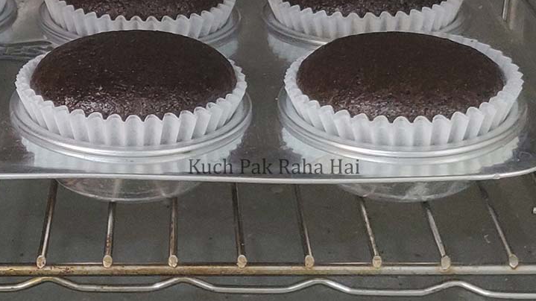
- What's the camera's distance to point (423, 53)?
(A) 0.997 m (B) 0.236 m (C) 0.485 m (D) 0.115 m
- (C) 0.485 m
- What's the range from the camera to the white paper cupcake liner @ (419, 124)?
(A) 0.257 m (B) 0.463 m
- (B) 0.463 m
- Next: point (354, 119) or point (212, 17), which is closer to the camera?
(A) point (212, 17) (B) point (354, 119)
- (B) point (354, 119)
